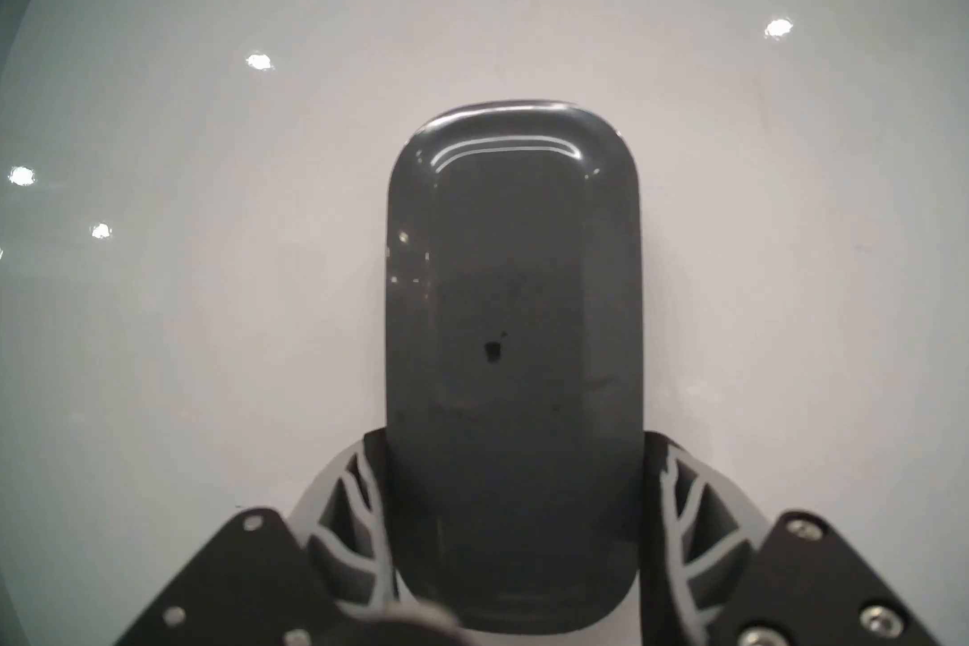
Input: How long is the dark grey eraser please (inches)?
Output: 4.9 inches
Input: How far should the jaws open to grab the dark grey eraser (inches)?
Output: 2.3 inches
Input: The dark grey eraser is how far from the camera (inches)?
Output: 3.7 inches
